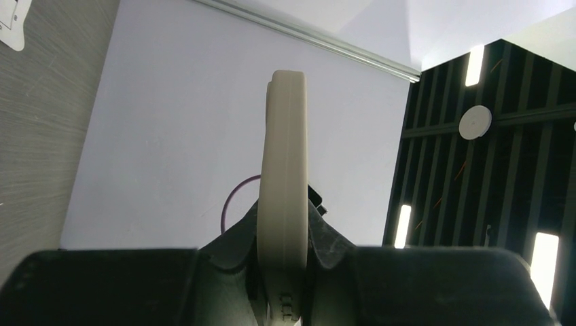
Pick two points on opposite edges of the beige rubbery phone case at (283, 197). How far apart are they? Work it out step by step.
Physical span ~ 1.4 cm
Opposite edges: (259, 197), (307, 197)
Apparent span = 307 - 259 = 48 px
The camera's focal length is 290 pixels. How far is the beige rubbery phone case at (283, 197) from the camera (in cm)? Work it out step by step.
Distance from the camera = focal length * physical span / apparent span = 290 * 1.4 / 48 = 8.5 cm
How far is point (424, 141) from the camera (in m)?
2.51
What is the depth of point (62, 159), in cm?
59.3
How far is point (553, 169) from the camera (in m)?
1.72
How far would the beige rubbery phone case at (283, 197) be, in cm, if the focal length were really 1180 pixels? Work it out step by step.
Distance from the camera = focal length * physical span / apparent span = 1180 * 1.4 / 48 = 34.4 cm
